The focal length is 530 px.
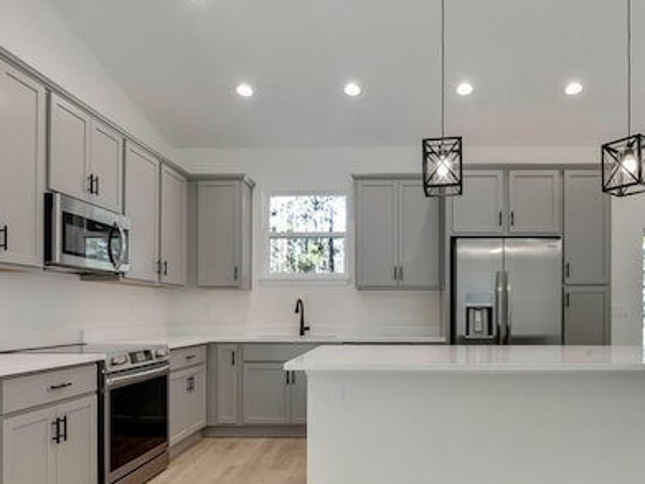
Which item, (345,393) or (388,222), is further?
(388,222)

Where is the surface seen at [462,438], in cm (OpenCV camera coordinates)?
(75, 104, 269)

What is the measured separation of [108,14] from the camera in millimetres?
4140

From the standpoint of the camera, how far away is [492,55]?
434 cm

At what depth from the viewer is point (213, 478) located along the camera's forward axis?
11.8 ft

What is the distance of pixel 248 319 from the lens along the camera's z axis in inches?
215

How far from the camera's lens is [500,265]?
15.2 feet

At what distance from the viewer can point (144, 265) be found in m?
4.39

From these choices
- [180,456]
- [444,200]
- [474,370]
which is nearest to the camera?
[474,370]

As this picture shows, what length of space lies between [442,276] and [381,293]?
72cm

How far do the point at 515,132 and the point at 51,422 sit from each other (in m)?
4.55

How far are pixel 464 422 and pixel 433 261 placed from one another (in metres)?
2.45

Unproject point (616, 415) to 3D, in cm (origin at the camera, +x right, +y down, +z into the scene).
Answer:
(156, 92, 264)

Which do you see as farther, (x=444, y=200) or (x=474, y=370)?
(x=444, y=200)

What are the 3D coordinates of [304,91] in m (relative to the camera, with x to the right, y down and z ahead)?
(-0.15, -1.33, 4.82)

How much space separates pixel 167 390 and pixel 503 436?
2.40m

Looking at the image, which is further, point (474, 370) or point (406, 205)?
point (406, 205)

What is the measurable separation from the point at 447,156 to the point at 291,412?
9.49 feet

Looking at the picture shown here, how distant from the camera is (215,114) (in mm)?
5171

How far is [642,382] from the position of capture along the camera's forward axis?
104 inches

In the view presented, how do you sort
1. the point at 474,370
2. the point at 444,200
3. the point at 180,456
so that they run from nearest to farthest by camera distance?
the point at 474,370 → the point at 180,456 → the point at 444,200

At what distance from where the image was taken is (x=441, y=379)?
8.88ft

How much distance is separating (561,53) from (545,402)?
295cm
